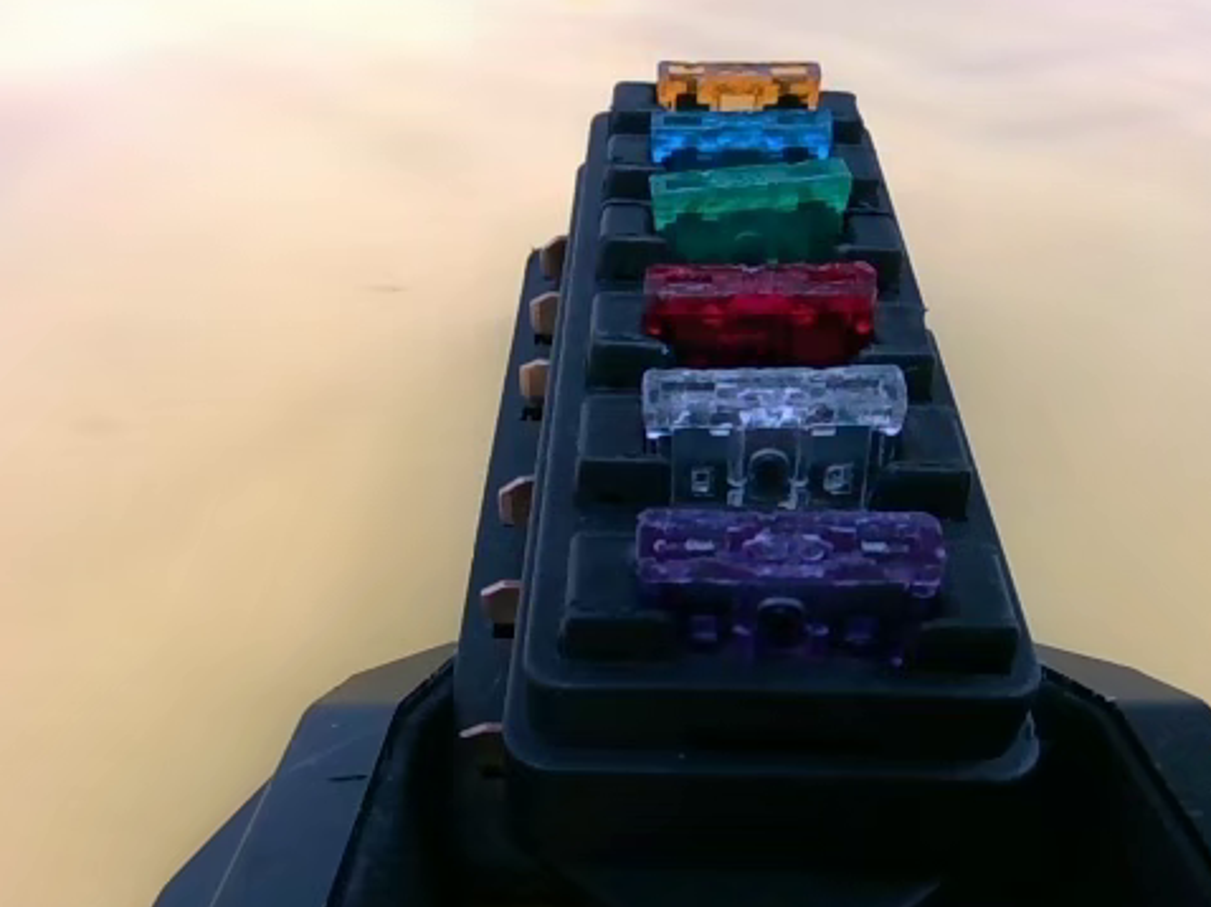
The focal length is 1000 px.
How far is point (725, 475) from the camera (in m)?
0.086
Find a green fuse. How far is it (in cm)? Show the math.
Position in the image: (733, 216)
Opposite edges: (656, 218), (845, 208)
Apparent size = √((845 - 656)² + (218 - 208)²) = 189 px
Physical size ≈ 2.2 cm
Distance from the camera = focal length × physical size / apparent size = 1000 × 2.2 / 189 = 11.6 cm
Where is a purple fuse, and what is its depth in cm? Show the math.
Position in the image: (814, 583)
Opposite edges: (640, 576), (939, 589)
Apparent size = √((939 - 640)² + (589 - 576)²) = 299 px
Physical size ≈ 2.1 cm
Distance from the camera = focal length × physical size / apparent size = 1000 × 2.1 / 299 = 7.0 cm
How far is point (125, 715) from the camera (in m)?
0.100
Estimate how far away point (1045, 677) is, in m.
0.084
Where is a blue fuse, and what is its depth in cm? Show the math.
Position in the image: (690, 140)
Opposite edges: (651, 139), (831, 135)
Apparent size = √((831 - 651)² + (139 - 135)²) = 180 px
Physical size ≈ 2.3 cm
Distance from the camera = focal length × physical size / apparent size = 1000 × 2.3 / 180 = 12.8 cm
